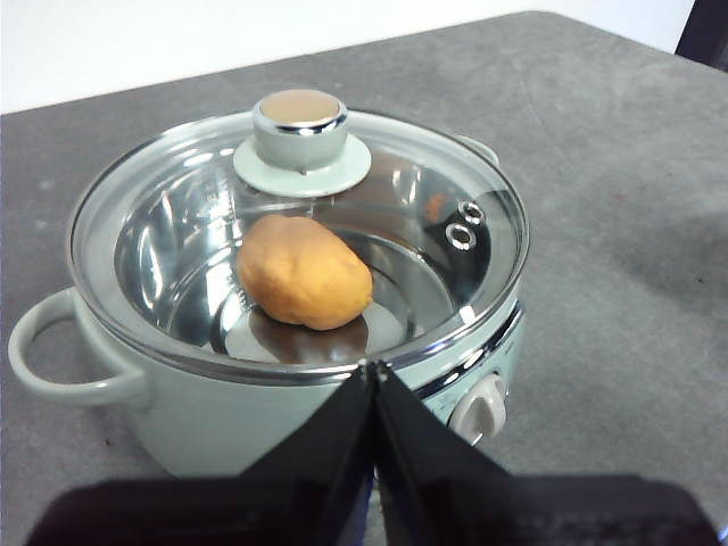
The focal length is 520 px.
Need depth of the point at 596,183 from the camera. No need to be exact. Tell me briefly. Maybe 57cm.
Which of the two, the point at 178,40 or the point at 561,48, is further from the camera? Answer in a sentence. The point at 561,48 is the farther one.
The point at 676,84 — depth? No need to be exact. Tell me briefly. Approximately 80cm.
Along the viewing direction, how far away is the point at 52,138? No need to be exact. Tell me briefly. Around 61cm.
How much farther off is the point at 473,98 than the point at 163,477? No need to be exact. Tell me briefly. Around 41cm deeper.
